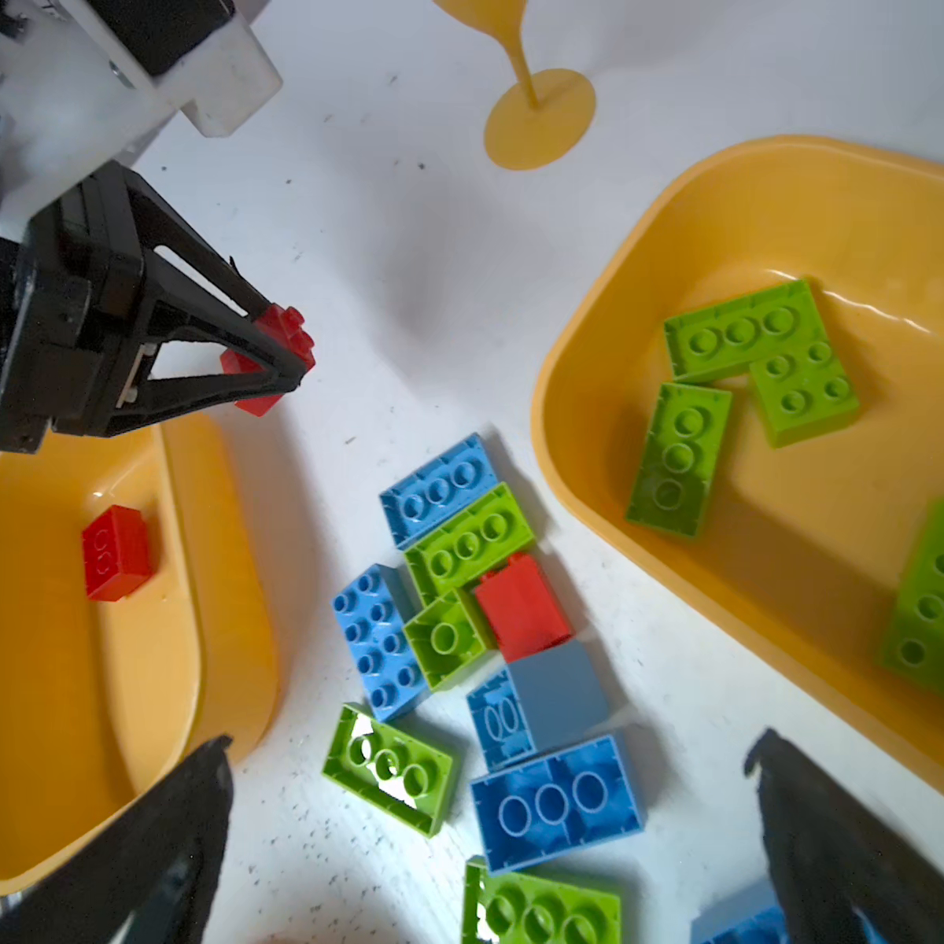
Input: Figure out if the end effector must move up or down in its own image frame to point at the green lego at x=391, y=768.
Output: Down
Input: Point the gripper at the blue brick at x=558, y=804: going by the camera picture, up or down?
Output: Down
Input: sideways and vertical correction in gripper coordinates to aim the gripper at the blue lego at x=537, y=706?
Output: Right: 0.7 in / down: 3.4 in
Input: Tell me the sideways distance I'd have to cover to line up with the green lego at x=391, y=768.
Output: Left: 1.9 in
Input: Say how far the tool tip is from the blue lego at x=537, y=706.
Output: About 4.8 in
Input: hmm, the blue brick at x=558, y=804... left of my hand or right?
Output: Right
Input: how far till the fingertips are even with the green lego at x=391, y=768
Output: About 4.0 in
